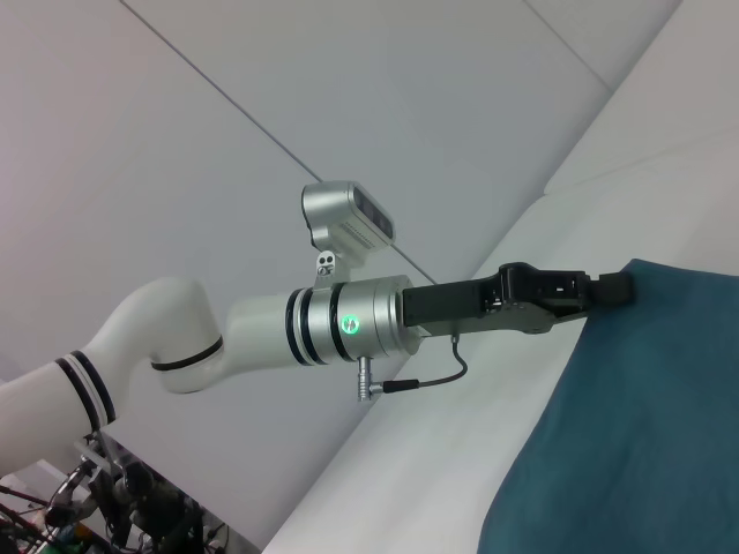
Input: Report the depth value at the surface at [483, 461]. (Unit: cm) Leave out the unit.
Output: 56.2
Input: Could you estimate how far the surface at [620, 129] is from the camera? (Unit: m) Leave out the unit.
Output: 0.875
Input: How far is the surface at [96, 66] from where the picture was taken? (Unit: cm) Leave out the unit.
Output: 84.4
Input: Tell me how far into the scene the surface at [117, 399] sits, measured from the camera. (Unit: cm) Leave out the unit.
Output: 50.5
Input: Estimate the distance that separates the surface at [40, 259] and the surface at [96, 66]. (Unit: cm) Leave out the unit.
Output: 23.9
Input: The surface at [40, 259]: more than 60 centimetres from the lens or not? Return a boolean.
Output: True
